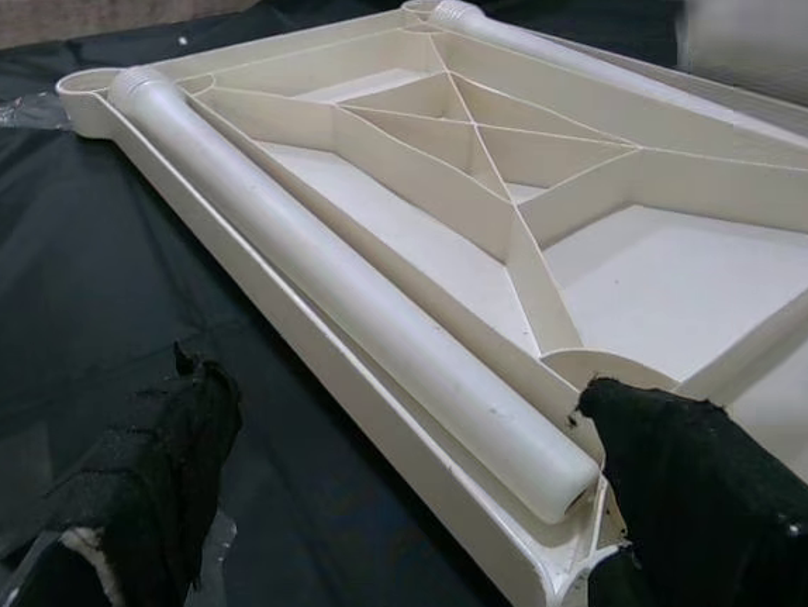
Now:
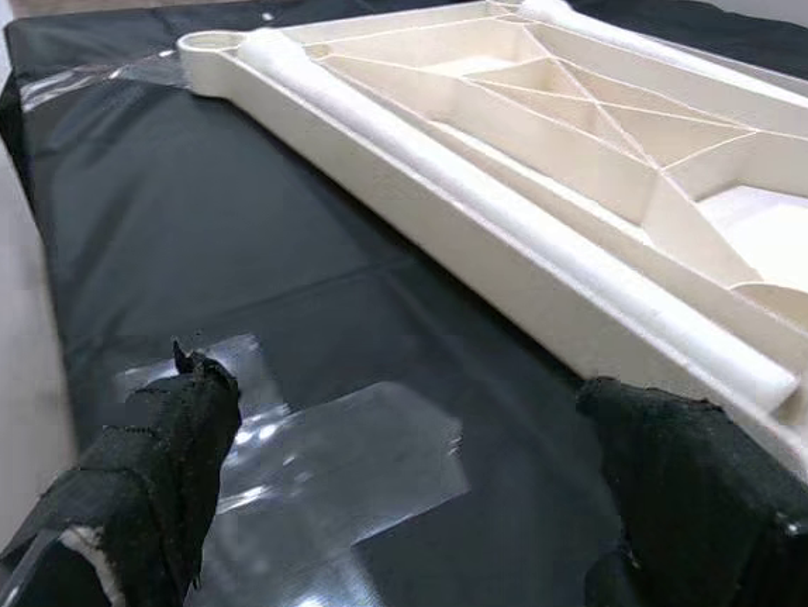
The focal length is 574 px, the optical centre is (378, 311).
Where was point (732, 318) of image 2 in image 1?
[546, 392]
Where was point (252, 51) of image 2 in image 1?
[120, 92]
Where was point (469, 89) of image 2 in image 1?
[345, 117]
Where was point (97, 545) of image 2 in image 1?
on the gripper
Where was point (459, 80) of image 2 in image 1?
[335, 108]
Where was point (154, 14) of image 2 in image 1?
[70, 47]
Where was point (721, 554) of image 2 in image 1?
on the gripper
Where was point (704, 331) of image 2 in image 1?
[500, 415]
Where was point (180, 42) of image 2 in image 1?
[58, 85]
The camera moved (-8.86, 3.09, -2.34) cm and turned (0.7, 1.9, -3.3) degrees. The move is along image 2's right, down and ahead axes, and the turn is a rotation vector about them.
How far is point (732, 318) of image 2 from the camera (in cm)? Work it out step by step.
Match in image 1: (546, 392)
Lens distortion: small
Without the rotation = (546, 392) rotated by (-0.7, -1.9, 3.3) degrees = (521, 407)
Parallax in x = 521 − 732 = -211 px
Pixels from centre = 521 − 378 = 143 px
Depth = (focal length × move right − pixels from centre × move ahead) / parallax = (574 × (-8.86) − 143 × (-2.34)) / (-211) = (-5085.64 − (-334.62)) / (-211) = -4751.02 / (-211) = 22.5 cm
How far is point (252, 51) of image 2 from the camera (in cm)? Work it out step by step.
Match in image 1: (120, 92)
Lens distortion: small
Without the rotation = (120, 92) rotated by (-0.7, -1.9, 3.3) degrees = (111, 82)
Parallax in x = 111 − 252 = -141 px
Pixels from centre = 111 − 378 = -267 px
Depth = (focal length × move right − pixels from centre × move ahead) / parallax = (574 × (-8.86) − (-267) × (-2.34)) / (-141) = (-5085.64 − 624.78) / (-141) = -5710.42 / (-141) = 40.5 cm
